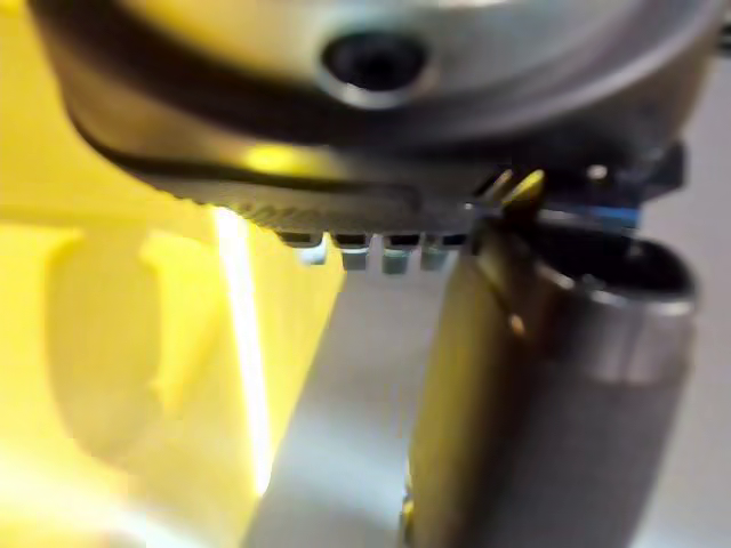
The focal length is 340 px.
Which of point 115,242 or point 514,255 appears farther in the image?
point 115,242

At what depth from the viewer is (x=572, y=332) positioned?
0.046 m

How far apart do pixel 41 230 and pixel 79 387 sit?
0.058 metres

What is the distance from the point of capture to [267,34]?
4.0 centimetres

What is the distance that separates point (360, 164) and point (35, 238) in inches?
5.21

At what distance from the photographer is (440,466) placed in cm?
7.0

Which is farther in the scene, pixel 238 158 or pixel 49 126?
pixel 49 126

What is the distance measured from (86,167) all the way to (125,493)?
0.137 meters

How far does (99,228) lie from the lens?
13.0 cm

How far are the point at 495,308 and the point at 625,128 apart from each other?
3.1cm

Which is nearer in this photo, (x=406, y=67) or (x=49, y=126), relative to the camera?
(x=406, y=67)

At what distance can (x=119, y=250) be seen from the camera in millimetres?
135

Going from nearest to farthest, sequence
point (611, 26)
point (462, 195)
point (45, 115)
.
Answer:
point (611, 26)
point (462, 195)
point (45, 115)

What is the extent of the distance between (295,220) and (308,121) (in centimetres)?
3.1

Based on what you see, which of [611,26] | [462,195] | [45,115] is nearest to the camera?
[611,26]

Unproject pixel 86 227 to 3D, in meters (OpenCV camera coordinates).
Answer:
(-0.110, -0.023, 0.127)

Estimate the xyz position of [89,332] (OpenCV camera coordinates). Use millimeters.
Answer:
(-109, 16, 128)

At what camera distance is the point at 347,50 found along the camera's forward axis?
0.139 ft

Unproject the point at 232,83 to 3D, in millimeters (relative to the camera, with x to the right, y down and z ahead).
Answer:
(-19, -27, 44)

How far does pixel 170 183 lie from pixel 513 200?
5.9 cm

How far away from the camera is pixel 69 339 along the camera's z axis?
122mm

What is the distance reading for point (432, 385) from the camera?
82 mm

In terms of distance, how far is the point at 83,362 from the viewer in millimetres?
126
